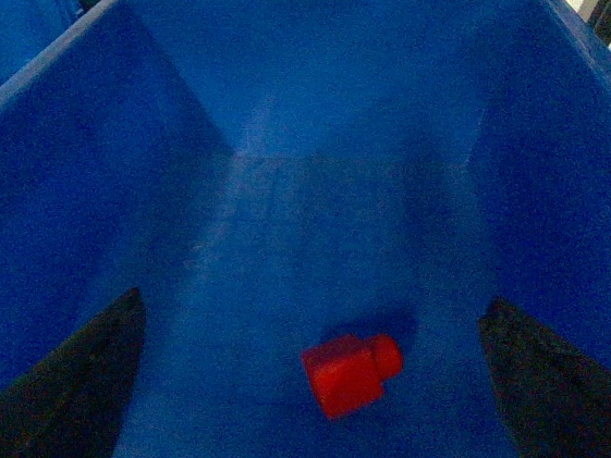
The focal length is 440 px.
> Hey, how wide's the red block, in centimeters? Roughly is fine.
4 cm.
> how long the red block is, in centimeters? Roughly is fine.
6 cm.
